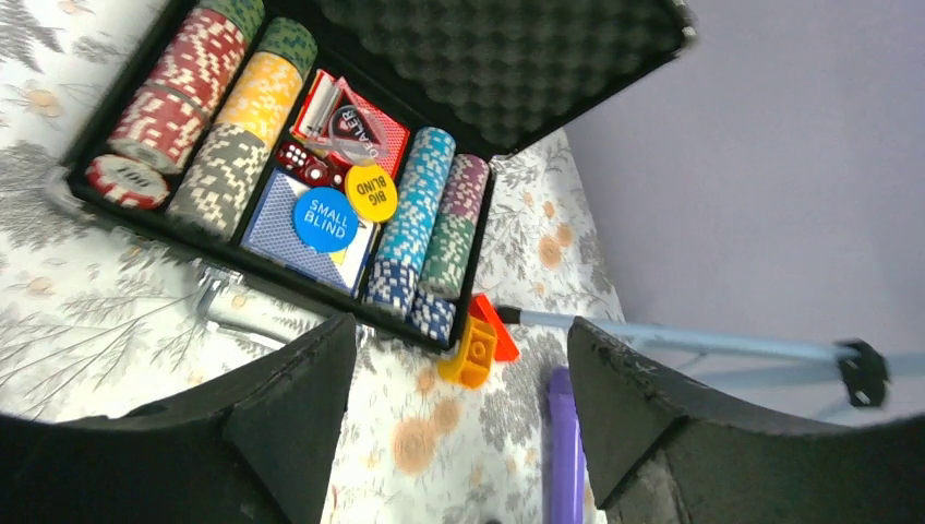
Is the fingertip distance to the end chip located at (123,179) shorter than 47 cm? Yes
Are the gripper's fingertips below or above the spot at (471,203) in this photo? Below
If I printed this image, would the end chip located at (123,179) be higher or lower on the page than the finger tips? Higher
